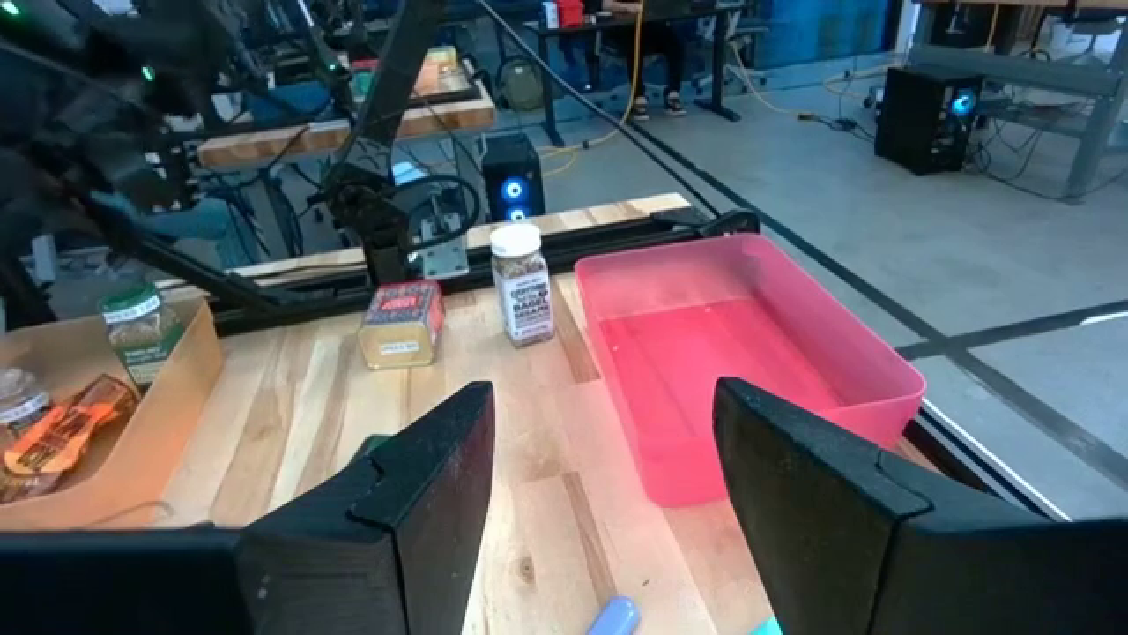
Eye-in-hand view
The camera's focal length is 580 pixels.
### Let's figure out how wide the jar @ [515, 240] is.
About 4.7cm

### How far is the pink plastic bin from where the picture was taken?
About 60.3cm

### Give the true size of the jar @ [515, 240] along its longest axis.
About 11.6cm

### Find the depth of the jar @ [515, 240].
About 51.4cm

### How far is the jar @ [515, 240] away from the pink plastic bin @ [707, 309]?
About 22.2cm

